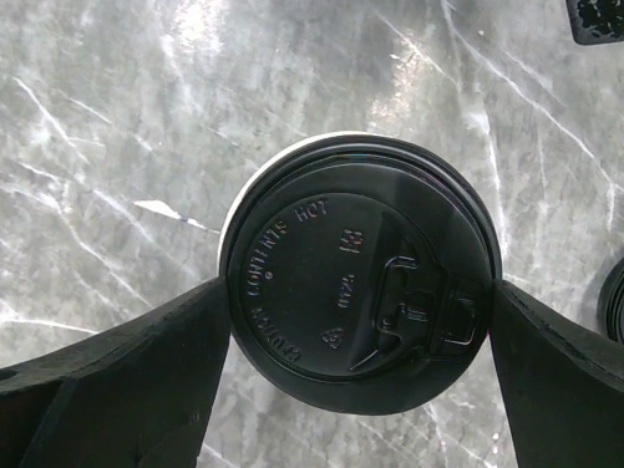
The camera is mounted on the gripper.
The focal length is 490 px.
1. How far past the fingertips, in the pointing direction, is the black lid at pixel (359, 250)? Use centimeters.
0.6
